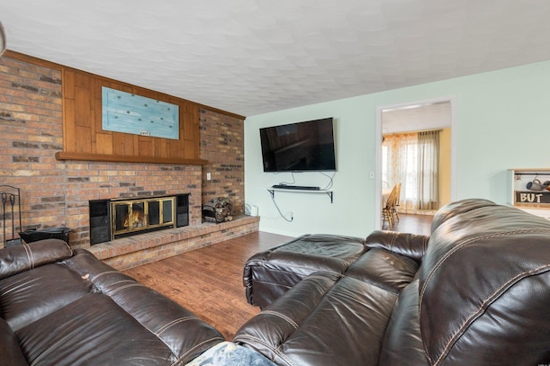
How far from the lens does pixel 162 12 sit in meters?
1.78

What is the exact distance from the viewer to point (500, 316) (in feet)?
1.74

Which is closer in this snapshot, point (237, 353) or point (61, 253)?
point (237, 353)

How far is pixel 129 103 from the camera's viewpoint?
314 centimetres

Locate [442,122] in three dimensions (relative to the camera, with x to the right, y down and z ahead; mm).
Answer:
(3763, -1357, 5499)

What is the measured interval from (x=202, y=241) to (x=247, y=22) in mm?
2960

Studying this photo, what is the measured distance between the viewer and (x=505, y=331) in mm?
520

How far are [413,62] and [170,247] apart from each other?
3.70 m

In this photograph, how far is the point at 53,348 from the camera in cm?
91

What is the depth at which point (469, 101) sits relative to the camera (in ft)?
9.80

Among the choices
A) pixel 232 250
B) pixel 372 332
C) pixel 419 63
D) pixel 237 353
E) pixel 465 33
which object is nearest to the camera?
pixel 237 353

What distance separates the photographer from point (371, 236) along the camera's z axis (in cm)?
211

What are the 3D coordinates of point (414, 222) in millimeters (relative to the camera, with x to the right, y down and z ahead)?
(3178, 902, 5582)

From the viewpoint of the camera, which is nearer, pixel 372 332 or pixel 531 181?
pixel 372 332

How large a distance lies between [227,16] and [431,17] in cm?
158

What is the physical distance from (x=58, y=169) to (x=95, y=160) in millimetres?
356

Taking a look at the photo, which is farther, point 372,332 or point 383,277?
point 383,277

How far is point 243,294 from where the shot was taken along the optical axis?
87.9 inches

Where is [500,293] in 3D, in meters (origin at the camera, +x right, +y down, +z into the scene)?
(0.49, 0.24, 0.53)

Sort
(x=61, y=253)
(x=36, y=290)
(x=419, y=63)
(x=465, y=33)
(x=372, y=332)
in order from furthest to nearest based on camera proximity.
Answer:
(x=419, y=63) → (x=465, y=33) → (x=61, y=253) → (x=36, y=290) → (x=372, y=332)

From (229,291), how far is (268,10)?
239 cm

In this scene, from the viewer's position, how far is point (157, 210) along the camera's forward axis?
3.53 metres

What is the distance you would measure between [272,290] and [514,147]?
3.14m
